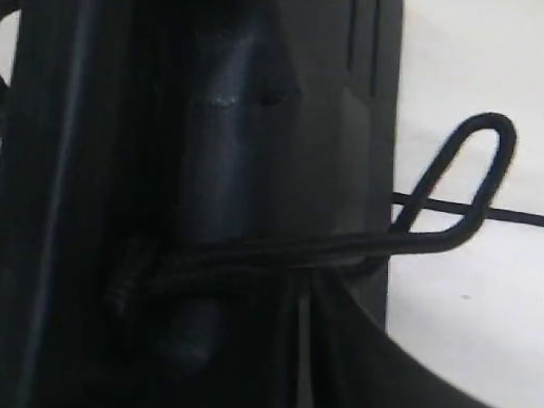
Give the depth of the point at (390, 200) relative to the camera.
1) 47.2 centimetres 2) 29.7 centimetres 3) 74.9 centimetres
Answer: 2) 29.7 centimetres
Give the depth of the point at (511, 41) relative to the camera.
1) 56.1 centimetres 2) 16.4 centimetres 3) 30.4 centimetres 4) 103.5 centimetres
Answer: 3) 30.4 centimetres
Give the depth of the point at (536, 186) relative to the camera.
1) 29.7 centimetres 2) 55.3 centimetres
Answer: 1) 29.7 centimetres
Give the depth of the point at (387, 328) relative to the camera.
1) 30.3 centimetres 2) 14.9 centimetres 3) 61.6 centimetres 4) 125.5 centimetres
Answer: 1) 30.3 centimetres
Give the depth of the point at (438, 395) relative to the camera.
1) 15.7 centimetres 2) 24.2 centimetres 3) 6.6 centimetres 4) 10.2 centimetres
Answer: 3) 6.6 centimetres
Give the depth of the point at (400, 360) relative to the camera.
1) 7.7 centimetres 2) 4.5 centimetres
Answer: 1) 7.7 centimetres
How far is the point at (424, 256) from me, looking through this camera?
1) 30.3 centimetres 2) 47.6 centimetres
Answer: 1) 30.3 centimetres
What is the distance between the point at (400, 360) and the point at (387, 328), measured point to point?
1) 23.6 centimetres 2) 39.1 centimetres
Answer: 1) 23.6 centimetres
